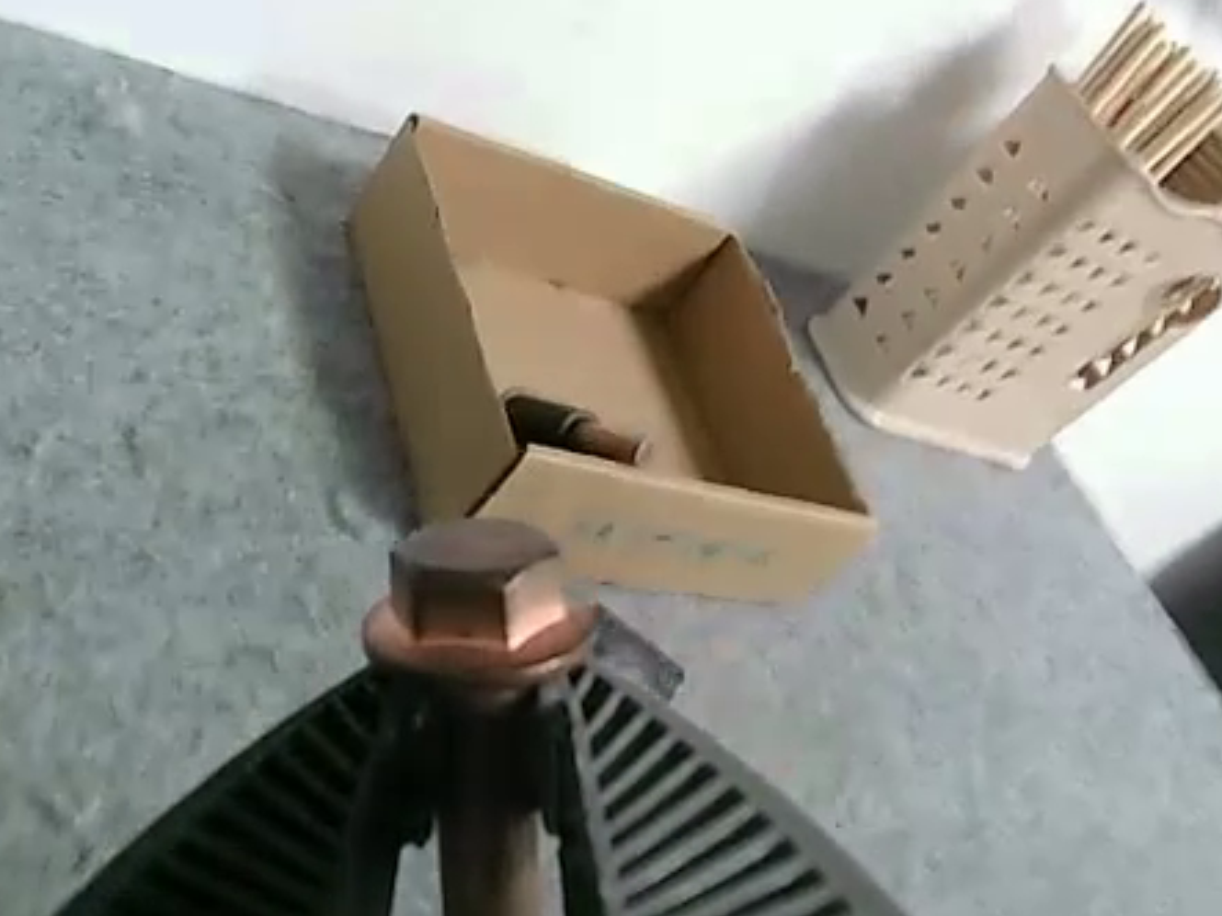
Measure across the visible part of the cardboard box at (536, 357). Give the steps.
Real size ≈ 18.2 cm
Opposite edges: (364, 297), (848, 467)
Apparent size = sqrt((848 - 364)^2 + (467 - 297)^2) = 513 px
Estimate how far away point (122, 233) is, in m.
0.388
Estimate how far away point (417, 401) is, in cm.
39.1
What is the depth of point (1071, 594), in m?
0.601
